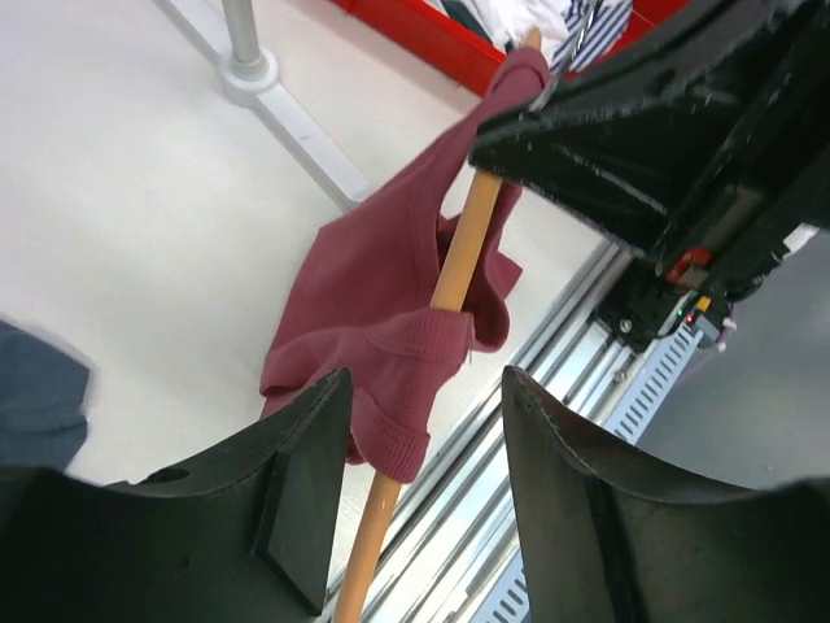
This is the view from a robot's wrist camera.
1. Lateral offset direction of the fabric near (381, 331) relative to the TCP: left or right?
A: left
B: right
A
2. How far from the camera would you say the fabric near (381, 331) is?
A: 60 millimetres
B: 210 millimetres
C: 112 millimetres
B
